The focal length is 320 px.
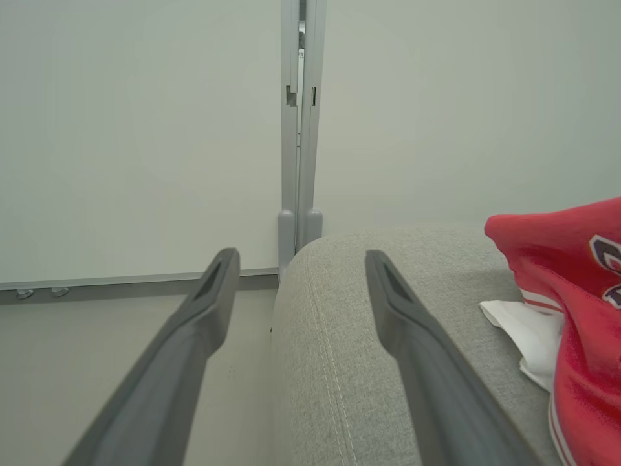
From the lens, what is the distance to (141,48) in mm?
540

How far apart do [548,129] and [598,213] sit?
0.712m

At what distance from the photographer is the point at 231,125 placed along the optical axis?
2.066 ft

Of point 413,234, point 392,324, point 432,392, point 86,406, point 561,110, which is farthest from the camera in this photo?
point 561,110

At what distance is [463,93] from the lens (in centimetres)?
67.9

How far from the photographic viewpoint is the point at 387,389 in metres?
0.212

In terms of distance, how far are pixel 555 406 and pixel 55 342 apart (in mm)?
840

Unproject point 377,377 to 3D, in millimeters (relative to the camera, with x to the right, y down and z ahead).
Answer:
(46, 100, 222)

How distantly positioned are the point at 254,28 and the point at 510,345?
0.614 m

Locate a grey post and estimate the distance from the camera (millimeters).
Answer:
[297, 129], 659 millimeters

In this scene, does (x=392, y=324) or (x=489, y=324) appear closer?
(x=392, y=324)

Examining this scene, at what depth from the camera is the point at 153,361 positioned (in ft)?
0.217

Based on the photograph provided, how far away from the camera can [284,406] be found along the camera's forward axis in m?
0.268

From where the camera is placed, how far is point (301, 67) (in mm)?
608

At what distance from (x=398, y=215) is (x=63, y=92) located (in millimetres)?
746

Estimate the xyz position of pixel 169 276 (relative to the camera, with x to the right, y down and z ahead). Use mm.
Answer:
(-346, 108, 754)

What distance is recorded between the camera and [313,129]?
2.172 ft

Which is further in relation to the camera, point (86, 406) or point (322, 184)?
point (322, 184)
